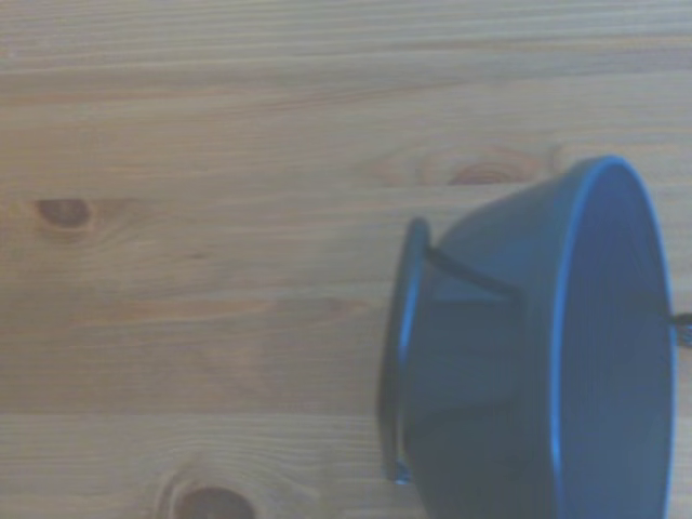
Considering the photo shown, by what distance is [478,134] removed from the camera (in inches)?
10.96

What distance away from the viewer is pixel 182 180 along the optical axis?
286 millimetres

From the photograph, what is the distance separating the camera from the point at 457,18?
0.29 meters

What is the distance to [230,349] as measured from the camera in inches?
10.48

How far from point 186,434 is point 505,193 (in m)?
0.16

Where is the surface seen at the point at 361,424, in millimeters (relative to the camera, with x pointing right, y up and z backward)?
(7, -62, -254)

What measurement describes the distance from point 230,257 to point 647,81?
0.612 ft

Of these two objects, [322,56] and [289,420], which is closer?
[289,420]

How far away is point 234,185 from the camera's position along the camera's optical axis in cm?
28.3

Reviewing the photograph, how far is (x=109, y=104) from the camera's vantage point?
298 millimetres

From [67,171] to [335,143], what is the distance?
11.8 centimetres

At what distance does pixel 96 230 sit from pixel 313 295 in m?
0.10

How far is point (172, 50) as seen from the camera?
0.989 feet

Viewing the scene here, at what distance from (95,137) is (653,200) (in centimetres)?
23.5

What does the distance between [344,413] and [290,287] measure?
5.5 centimetres

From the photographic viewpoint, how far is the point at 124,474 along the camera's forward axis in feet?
0.85

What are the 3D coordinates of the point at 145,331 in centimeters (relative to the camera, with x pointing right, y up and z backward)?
(-8.1, -2.8, -27.1)

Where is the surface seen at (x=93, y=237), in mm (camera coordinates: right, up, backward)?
(-106, 11, -284)

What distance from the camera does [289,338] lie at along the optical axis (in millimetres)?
265

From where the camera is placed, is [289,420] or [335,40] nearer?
[289,420]
